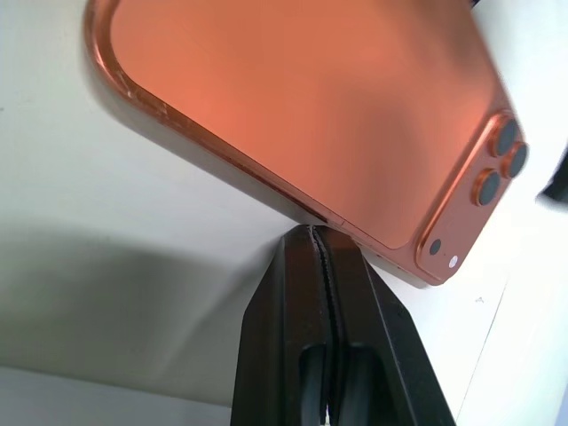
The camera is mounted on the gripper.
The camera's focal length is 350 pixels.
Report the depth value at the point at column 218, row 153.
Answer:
About 7.5 cm
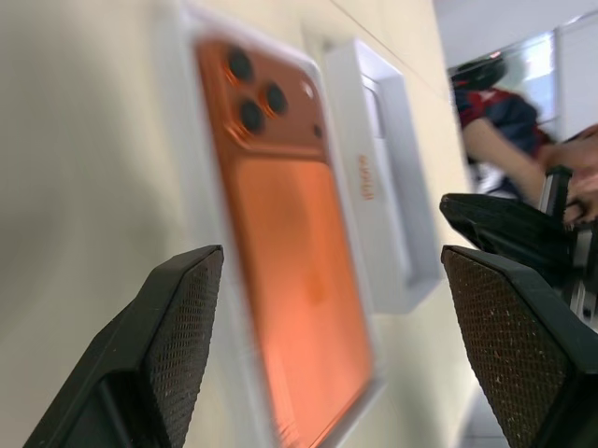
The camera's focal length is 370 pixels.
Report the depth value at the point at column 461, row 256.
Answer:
About 9.2 cm
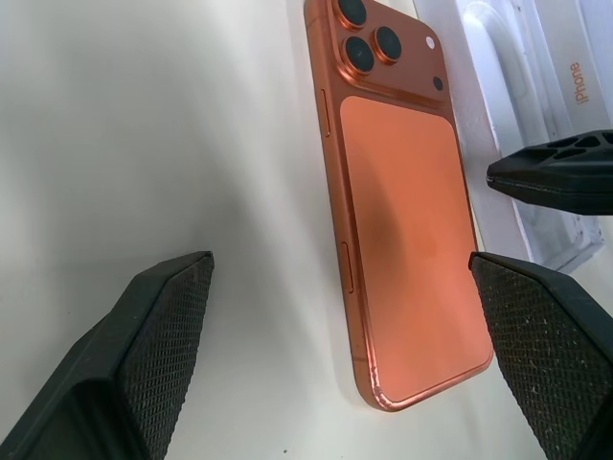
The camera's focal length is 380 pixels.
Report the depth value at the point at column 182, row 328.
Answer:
About 7.7 cm
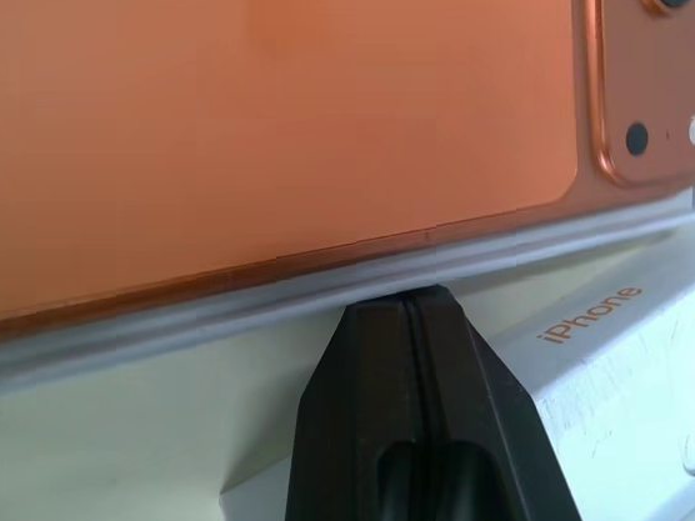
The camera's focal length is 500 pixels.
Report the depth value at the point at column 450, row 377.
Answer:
About 6.4 cm
